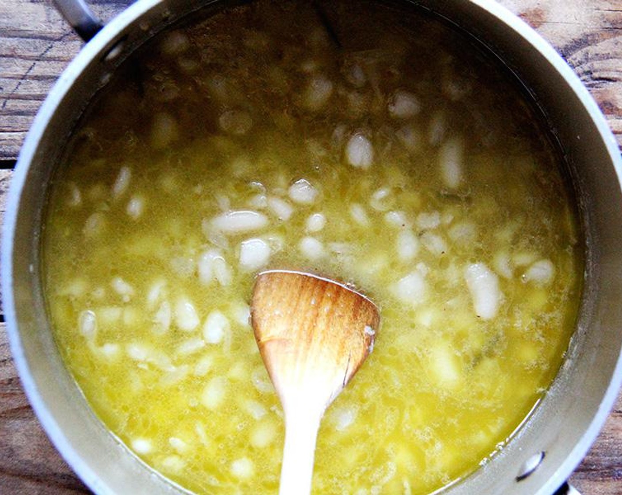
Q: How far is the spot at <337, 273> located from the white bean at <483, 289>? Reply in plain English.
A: approx 5.2 cm
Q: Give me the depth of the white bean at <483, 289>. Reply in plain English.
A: The white bean at <483, 289> sits about 46.0 cm away.
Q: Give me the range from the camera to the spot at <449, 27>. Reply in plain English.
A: About 45.6 cm.
